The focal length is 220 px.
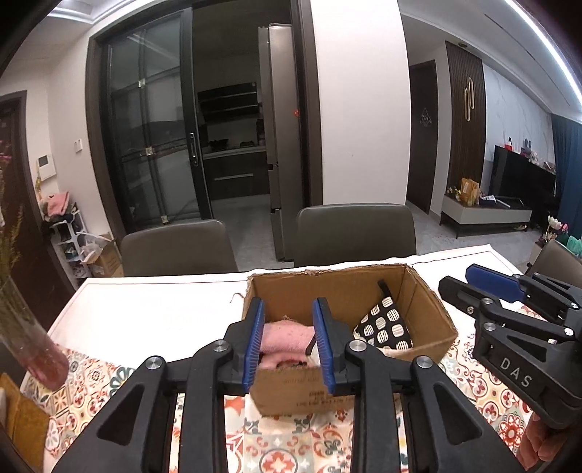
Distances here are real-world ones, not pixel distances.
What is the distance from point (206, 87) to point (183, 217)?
2357mm

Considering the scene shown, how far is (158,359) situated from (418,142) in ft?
11.264

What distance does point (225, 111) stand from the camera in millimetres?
2751

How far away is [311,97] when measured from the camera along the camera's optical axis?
3.319 ft

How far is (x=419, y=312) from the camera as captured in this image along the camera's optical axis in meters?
0.260

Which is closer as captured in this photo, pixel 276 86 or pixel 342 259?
pixel 342 259

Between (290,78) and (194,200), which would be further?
(194,200)

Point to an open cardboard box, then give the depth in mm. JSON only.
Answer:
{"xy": [426, 309], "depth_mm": 244}

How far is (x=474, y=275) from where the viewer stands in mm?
133

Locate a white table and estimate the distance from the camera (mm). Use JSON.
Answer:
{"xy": [153, 309], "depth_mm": 441}

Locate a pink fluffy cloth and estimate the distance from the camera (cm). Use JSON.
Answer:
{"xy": [286, 336], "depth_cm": 27.5}

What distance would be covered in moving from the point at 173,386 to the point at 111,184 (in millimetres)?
1773

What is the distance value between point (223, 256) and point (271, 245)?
1548 millimetres

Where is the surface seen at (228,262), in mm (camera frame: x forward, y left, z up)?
(585, 160, -40)

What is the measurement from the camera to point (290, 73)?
1.096 meters

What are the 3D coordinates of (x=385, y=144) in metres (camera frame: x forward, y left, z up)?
(1.155, -0.586, 0.622)

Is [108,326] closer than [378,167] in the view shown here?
Yes

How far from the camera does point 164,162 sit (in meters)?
1.226

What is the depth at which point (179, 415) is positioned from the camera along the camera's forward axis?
0.781 ft

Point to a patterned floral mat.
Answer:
(317,444)

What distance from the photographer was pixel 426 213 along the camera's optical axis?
258.2 centimetres
